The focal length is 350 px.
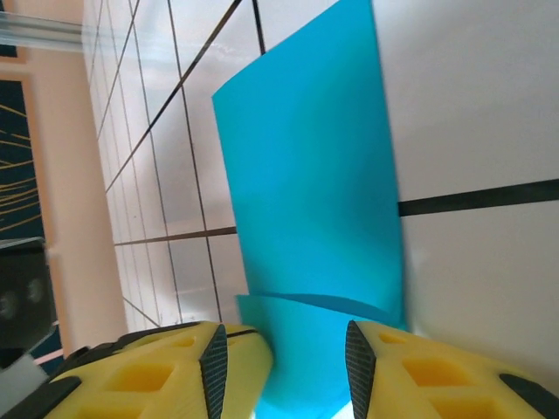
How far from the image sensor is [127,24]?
32.6 cm

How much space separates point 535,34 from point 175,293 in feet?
0.996

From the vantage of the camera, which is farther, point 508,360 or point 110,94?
point 110,94

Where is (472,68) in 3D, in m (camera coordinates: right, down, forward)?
(0.042, -0.031, 0.073)

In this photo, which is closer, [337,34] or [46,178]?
[337,34]

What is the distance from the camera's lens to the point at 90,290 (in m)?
0.655

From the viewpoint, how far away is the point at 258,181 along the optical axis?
0.506 feet

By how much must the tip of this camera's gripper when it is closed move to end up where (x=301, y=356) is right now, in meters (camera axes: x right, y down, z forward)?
(0.007, 0.024, 0.048)

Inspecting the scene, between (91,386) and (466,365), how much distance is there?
2.77 inches

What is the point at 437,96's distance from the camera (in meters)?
0.081

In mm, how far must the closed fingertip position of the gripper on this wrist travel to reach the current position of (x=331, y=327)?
36

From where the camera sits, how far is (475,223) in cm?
7.7

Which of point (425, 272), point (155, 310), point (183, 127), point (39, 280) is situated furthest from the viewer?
point (155, 310)

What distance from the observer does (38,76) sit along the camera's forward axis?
64.8cm

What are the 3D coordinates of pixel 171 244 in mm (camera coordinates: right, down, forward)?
(-93, 27, 299)

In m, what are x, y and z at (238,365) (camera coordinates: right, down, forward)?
(-0.016, 0.060, 0.136)

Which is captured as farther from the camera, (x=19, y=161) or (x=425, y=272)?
(x=19, y=161)

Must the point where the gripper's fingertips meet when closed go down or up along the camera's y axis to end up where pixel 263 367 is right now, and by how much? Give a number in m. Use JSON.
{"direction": "down", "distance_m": 0.031}

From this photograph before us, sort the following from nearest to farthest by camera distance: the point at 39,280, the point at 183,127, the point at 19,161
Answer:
the point at 39,280 < the point at 183,127 < the point at 19,161

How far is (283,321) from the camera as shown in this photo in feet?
0.491

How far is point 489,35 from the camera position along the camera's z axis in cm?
7.0

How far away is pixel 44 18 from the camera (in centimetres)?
63.1

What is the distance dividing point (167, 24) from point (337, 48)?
0.578 feet

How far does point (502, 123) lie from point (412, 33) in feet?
0.105

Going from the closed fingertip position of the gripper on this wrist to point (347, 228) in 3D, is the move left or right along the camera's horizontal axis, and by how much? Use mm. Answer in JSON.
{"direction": "right", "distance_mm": 20}

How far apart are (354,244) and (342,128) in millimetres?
37
